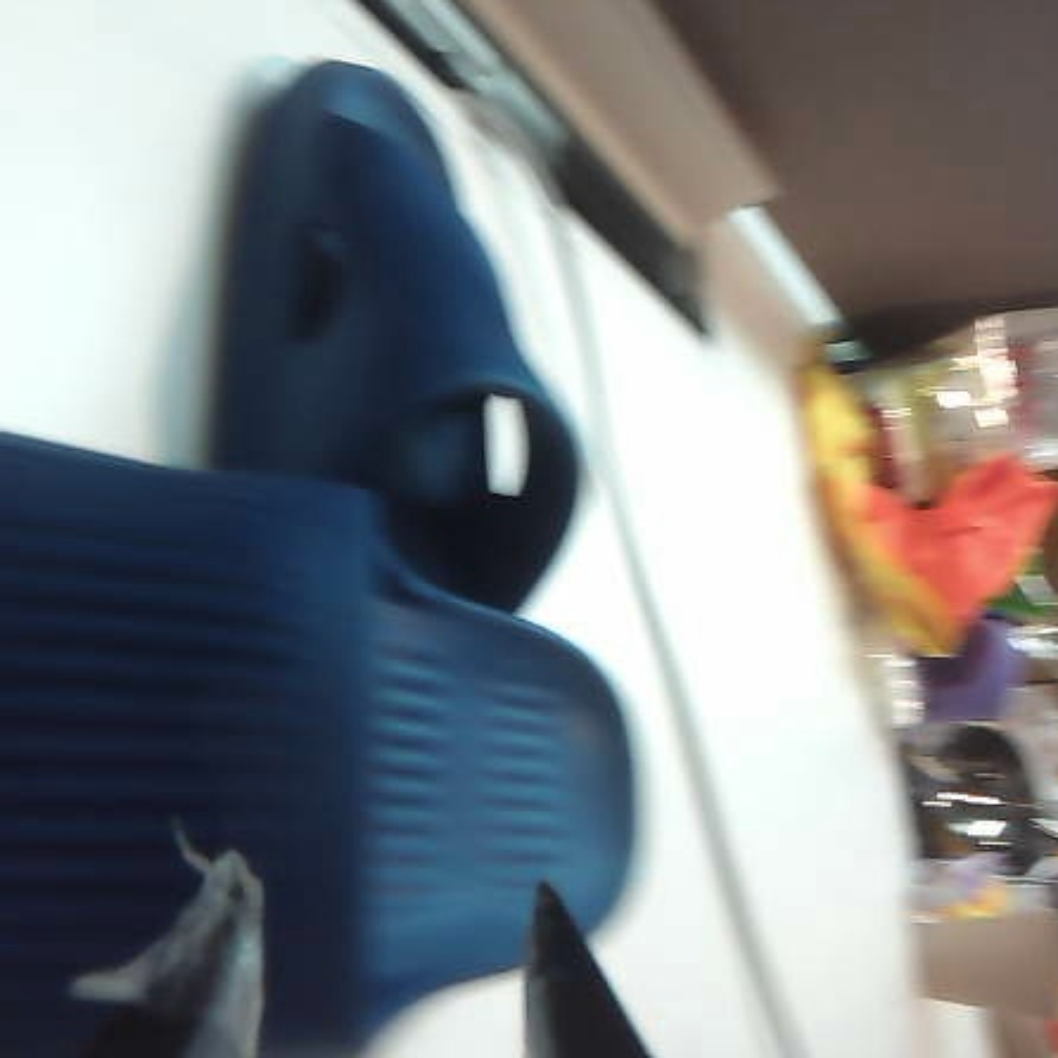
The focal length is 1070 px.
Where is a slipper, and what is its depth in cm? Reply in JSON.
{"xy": [371, 352], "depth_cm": 27.6}
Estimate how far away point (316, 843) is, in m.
0.182
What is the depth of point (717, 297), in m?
0.736
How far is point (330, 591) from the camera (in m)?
0.187
